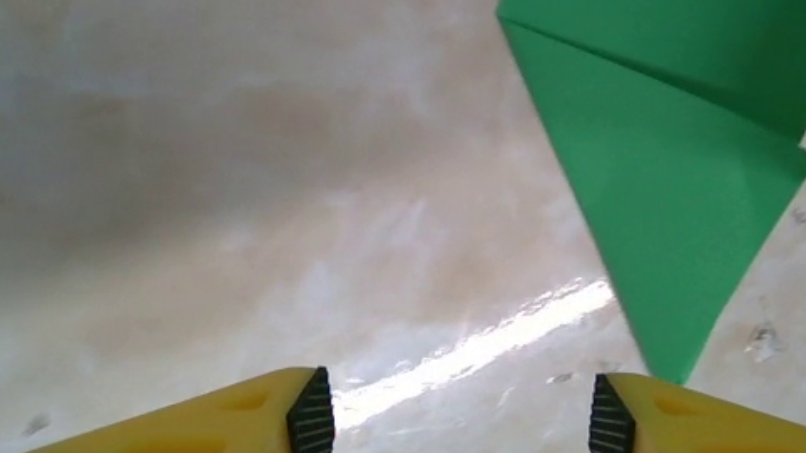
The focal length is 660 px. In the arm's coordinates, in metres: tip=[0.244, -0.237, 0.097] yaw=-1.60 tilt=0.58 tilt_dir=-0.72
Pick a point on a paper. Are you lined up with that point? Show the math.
Paper: at (719, 7)
Spot straight below the gripper: (335, 287)
Offset right in the picture ≈ 0.098 m
Offset up in the picture ≈ 0.075 m
Picture right, in the arm's axes = (cos(yaw), sin(yaw)) = (cos(-1.60), sin(-1.60)) = (-0.029, -1.000)
Picture up, in the arm's axes = (-sin(yaw), cos(yaw)) = (1.000, -0.029)
Move = offset right × picture right + offset up × picture up = 0.098 × (-0.029, -1.000) + 0.075 × (1.000, -0.029) = (0.072, -0.100) m
Goal = tip + move = (0.244, -0.237) + (0.072, -0.100) = (0.316, -0.337) m
Length of the move = √(0.072² + (-0.100)²) = 0.123 m
Lined up (within 0.02 m)? 0.123 ≥ 0.02, so no
